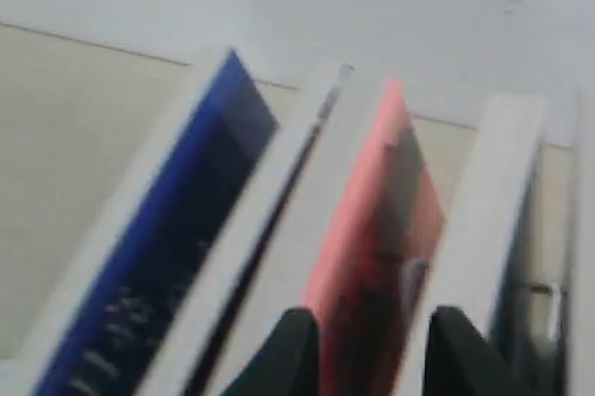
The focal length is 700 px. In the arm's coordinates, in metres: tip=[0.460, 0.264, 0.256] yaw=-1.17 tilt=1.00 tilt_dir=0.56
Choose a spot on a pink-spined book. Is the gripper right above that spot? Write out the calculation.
Pink-spined book: pixel (379, 202)
Spot straight below the gripper: below the image
Offset right in the image ≈ -0.018 m
Offset up in the image ≈ 0.091 m
Image right, in the arm's axes = (cos(yaw), sin(yaw)) = (cos(-1.17), sin(-1.17)) = (0.390, -0.921)
Image up, in the arm's axes = (-sin(yaw), cos(yaw)) = (0.921, 0.390)
Move = offset right × image right + offset up × image up = -0.018 × (0.390, -0.921) + 0.091 × (0.921, 0.390) = (0.077, 0.052) m
Target = tip + move = (0.460, 0.264) + (0.077, 0.052) = (0.537, 0.316) m
Length of the move = √(0.077² + 0.052²) = 0.093 m
Lined up (within 0.02 m)? 0.093 ≥ 0.02, so no
